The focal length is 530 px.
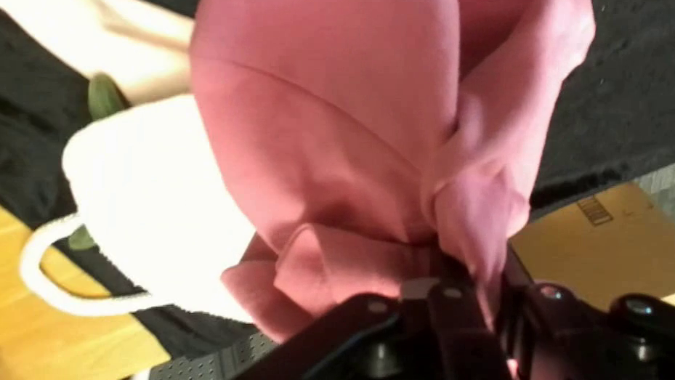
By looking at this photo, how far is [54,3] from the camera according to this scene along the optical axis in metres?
0.321

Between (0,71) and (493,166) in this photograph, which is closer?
(493,166)

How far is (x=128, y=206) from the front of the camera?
40.2 cm

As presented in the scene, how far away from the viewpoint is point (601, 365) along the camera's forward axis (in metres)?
0.091

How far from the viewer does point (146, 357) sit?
57.0 centimetres

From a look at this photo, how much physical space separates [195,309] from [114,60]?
0.234 metres

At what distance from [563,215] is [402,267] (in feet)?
3.098

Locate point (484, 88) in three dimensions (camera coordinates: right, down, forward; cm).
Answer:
(4.4, -3.0, 15.7)

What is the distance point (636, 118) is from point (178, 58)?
0.393 meters

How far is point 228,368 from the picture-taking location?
116.8cm

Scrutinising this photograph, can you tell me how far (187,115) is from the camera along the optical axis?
0.356 meters

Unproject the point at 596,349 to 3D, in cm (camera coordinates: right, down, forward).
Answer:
(4.8, 2.9, 9.5)

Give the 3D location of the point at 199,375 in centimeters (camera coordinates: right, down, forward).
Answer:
(-29.6, 40.0, 116.8)

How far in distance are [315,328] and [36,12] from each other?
30.2cm

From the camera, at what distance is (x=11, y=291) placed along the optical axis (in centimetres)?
47.9

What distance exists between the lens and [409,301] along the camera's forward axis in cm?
12.9

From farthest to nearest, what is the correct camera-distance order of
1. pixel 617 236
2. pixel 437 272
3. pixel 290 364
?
pixel 617 236, pixel 437 272, pixel 290 364

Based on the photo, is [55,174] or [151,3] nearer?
[151,3]

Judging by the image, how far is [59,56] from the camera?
0.345m

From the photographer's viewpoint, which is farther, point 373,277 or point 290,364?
point 373,277

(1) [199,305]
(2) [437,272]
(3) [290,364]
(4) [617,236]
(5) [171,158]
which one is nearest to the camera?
(3) [290,364]

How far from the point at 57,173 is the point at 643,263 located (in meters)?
0.878

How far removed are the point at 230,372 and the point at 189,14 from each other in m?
0.966
